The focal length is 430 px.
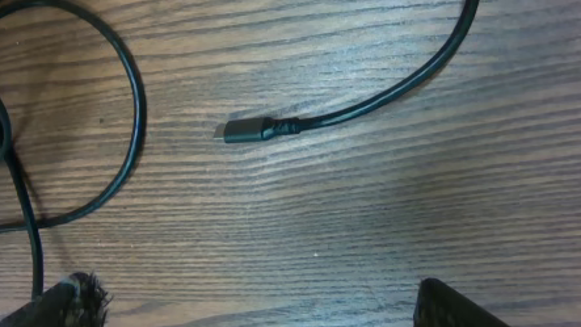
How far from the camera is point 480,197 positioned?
0.592 feet

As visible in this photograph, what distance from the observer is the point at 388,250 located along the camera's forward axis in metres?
0.191

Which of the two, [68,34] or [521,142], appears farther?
[68,34]

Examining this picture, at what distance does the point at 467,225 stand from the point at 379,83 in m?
0.070

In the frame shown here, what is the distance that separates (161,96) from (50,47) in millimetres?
70

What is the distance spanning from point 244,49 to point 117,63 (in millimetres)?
68

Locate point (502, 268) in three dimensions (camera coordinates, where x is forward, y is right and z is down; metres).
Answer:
(0.183, 0.087, 0.043)

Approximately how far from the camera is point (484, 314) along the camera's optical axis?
7.9 cm

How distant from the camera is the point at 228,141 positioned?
7.80 inches

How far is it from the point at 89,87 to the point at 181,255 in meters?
0.099

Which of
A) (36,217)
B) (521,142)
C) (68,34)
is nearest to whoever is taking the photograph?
(521,142)

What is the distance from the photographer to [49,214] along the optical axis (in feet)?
0.749

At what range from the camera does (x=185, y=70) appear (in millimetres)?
200

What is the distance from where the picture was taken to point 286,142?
0.194 metres

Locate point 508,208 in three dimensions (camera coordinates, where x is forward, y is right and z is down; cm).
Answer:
(17.9, 8.8, 1.8)

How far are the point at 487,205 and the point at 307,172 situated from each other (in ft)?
0.248

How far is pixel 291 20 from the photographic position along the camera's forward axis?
18.6 centimetres

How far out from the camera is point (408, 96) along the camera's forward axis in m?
0.181

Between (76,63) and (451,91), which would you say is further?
(76,63)

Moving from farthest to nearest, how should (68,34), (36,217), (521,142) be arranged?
(36,217) → (68,34) → (521,142)

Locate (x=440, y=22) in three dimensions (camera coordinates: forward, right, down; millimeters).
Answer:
(174, 60, -57)

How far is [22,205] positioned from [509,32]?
0.827 feet
